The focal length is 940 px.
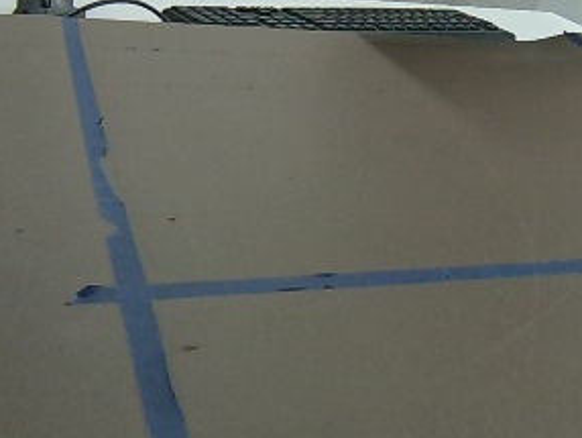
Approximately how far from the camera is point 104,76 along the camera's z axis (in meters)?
0.56

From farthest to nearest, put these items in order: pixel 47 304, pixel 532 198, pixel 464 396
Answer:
pixel 532 198 → pixel 47 304 → pixel 464 396

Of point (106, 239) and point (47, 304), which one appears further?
point (106, 239)

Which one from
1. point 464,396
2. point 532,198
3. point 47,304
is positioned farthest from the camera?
point 532,198

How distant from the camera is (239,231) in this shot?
37.7 centimetres

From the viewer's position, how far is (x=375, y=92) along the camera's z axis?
581mm

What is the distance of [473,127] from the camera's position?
1.749ft

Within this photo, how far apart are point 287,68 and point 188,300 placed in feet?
1.05

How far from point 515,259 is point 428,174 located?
0.09m

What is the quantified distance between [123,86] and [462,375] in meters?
0.32

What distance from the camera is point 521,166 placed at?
1.576ft

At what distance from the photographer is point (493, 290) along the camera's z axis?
34.6 cm

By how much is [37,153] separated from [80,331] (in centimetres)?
15.6

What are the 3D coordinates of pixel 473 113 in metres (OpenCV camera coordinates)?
(0.110, -0.064, 0.560)

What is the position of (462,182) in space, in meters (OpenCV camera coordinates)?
(0.083, -0.018, 0.450)

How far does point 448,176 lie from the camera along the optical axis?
45.4 cm

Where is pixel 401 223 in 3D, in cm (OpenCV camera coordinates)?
(4.7, 0.2, 39.7)

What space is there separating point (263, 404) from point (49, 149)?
0.21 meters

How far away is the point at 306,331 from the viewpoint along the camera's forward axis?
1.012ft

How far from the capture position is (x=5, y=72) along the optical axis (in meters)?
0.55

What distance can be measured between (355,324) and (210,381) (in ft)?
0.19

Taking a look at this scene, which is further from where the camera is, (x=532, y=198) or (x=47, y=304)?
(x=532, y=198)

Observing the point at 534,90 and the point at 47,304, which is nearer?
the point at 47,304
